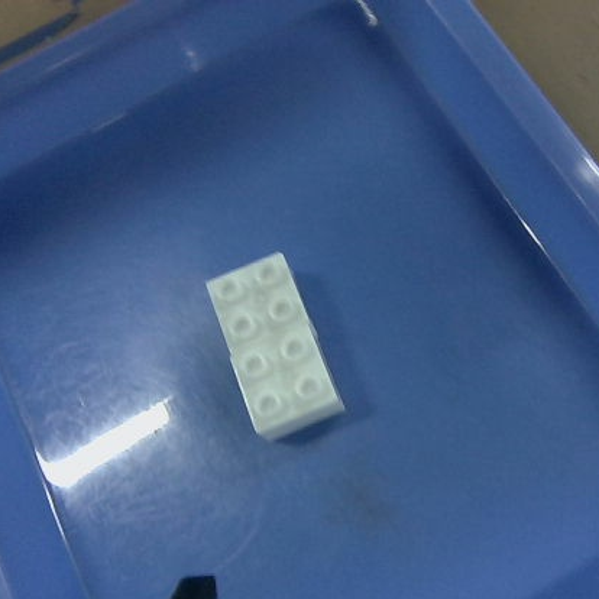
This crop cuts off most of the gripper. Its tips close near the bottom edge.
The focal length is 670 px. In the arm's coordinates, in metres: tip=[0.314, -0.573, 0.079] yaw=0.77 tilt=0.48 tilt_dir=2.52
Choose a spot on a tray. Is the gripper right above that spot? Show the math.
Tray: pixel (557, 427)
Where the gripper would land: (427, 593)
Error right in the image ≈ 0.051 m
Error up in the image ≈ 0.057 m
Image right, in the arm's axes = (cos(yaw), sin(yaw)) = (cos(0.77), sin(0.77)) = (0.718, 0.696)
Image up, in the arm's axes = (-sin(yaw), cos(yaw)) = (-0.696, 0.718)
Move = error right × image right + error up × image up = 0.051 × (0.718, 0.696) + 0.057 × (-0.696, 0.718) = (-0.003, 0.076) m
Goal = tip + move = (0.314, -0.573) + (-0.003, 0.076) = (0.311, -0.497) m
Distance to move = √((-0.003)² + 0.076²) = 0.076 m
Lined up (within 0.02 m)? 0.076 ≥ 0.02, so no
